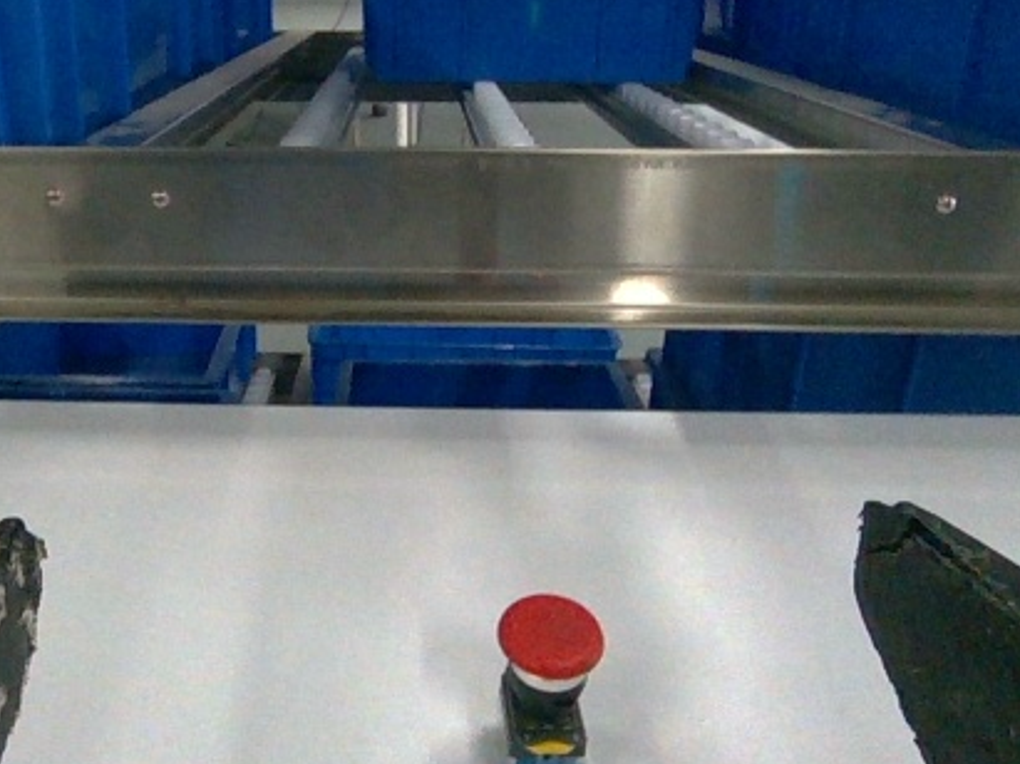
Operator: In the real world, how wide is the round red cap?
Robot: 3.7cm.
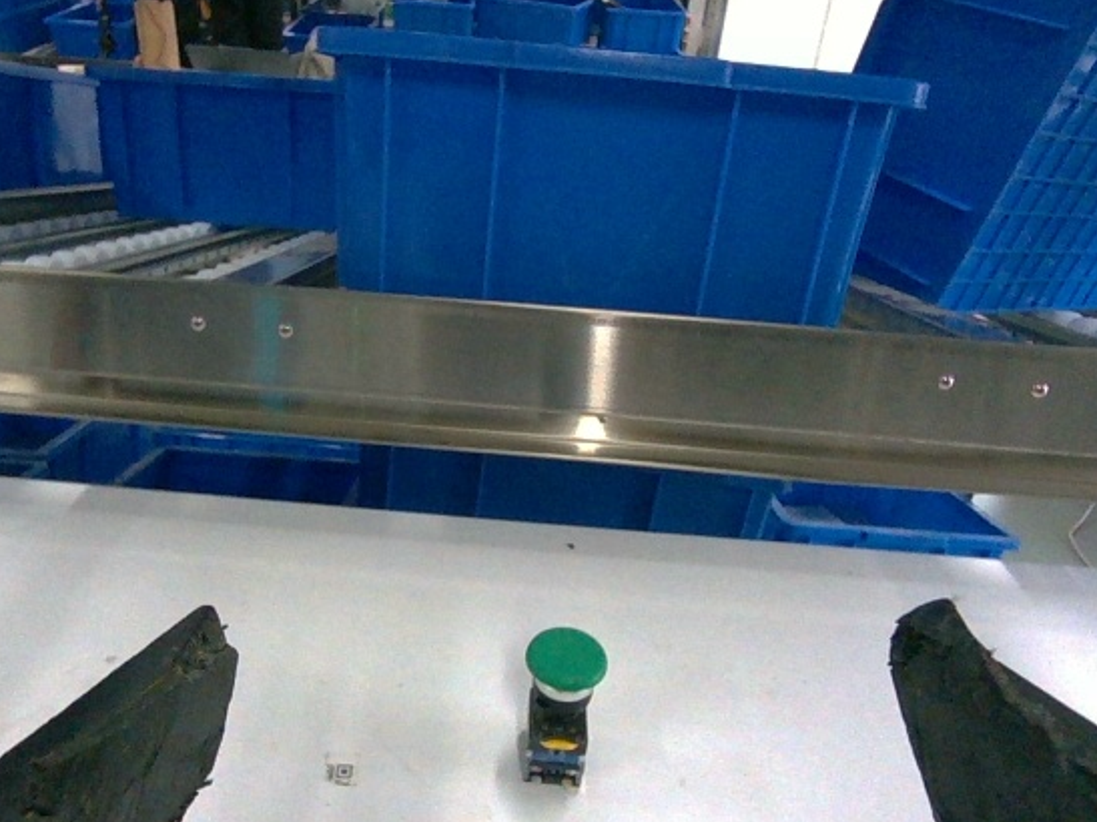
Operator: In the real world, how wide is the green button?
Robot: 3.7cm.
